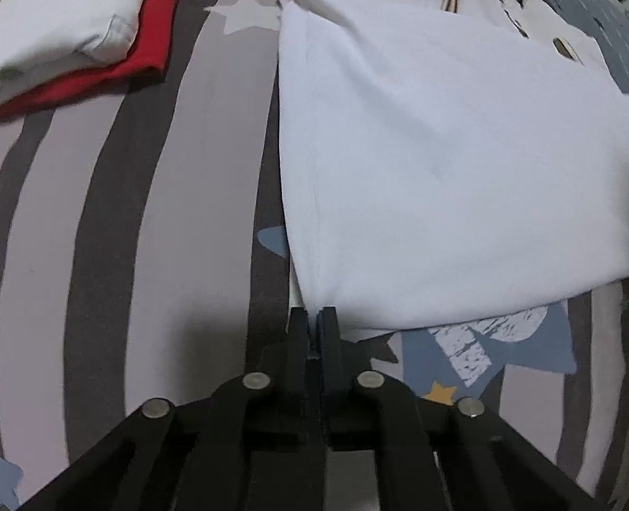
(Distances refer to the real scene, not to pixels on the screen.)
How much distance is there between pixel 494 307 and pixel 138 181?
0.618ft

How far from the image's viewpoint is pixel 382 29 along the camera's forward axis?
0.175 meters

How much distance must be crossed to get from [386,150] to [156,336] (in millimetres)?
141

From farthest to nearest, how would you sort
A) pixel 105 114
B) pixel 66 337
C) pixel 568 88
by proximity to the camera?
pixel 568 88 → pixel 105 114 → pixel 66 337

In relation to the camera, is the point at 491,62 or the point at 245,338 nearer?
the point at 245,338

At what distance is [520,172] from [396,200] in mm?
85

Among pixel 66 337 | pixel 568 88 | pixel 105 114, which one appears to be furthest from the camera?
pixel 568 88

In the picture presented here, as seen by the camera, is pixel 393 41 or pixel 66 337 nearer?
pixel 66 337

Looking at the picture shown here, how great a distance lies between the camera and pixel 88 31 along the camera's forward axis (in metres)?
0.116

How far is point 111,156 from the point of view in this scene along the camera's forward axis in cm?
14.7

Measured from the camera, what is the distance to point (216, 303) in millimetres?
140

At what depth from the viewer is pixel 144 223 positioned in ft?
0.467

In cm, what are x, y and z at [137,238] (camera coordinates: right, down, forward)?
(-8.6, -0.7, 14.0)

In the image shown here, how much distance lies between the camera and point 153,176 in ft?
0.487

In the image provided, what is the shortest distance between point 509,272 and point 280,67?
16.4cm

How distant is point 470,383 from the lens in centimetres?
14.5

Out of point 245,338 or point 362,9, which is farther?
point 362,9

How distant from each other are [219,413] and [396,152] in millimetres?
137

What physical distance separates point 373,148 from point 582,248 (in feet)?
0.464

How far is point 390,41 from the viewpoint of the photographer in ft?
0.566

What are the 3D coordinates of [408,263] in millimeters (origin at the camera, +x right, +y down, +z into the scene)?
(40, 4, 134)

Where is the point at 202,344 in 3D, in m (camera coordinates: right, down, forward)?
(-0.050, 0.041, 0.135)

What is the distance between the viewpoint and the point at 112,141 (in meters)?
0.149
